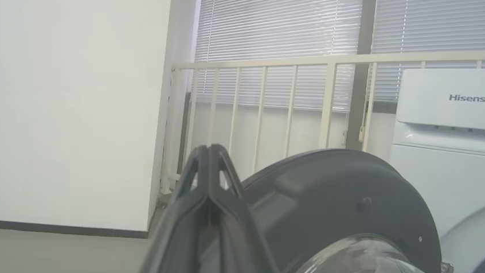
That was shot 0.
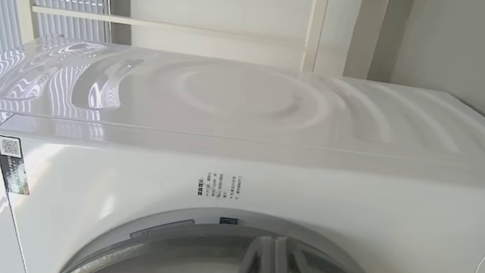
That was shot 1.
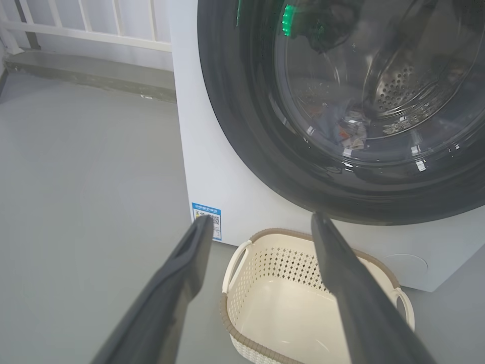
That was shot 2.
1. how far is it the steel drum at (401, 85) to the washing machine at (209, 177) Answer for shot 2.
13.4 inches
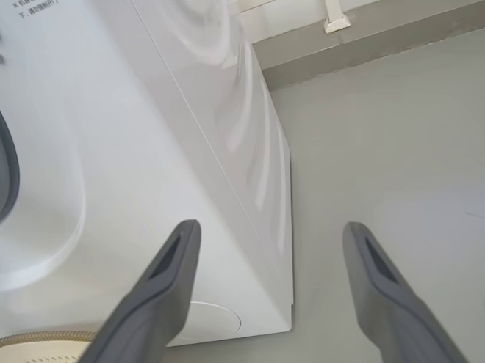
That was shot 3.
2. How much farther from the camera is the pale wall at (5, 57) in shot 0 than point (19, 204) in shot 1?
28.4 inches
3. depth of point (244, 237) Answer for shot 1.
14.6 inches
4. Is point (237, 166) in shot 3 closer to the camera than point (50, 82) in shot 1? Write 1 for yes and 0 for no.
1
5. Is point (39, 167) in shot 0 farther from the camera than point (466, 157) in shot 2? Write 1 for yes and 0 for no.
1
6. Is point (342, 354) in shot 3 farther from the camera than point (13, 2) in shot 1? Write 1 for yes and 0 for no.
0
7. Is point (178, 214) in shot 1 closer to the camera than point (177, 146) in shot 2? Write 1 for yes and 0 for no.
1
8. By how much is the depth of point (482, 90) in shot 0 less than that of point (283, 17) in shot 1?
27.8 inches
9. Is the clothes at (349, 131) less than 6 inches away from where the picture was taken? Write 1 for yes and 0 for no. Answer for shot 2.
0
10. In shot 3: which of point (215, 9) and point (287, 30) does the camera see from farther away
Point (287, 30)
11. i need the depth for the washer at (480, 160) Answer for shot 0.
16.2 inches
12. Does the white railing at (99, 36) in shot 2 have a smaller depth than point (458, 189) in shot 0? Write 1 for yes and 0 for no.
0
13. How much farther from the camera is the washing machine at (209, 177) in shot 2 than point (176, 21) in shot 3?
6.7 inches
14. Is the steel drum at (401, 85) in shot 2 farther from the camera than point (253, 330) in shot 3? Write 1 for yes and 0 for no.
0
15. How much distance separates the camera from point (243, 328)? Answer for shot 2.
18.2 inches
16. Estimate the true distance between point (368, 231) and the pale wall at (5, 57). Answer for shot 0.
59.6 inches
